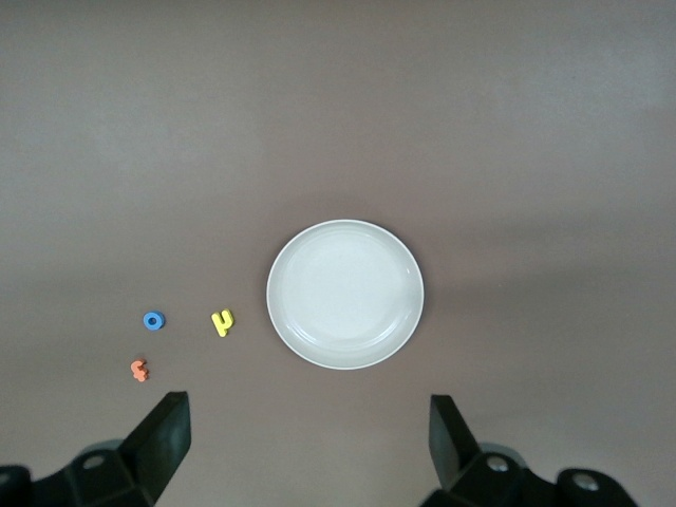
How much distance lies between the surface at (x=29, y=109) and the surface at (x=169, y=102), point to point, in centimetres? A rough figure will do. Looks like 17 cm.
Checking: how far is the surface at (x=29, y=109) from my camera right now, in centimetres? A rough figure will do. Its depth is about 49 cm.
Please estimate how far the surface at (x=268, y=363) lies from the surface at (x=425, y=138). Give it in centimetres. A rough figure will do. Best guess: 36 cm.
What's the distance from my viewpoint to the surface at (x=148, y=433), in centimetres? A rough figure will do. Around 12 cm.
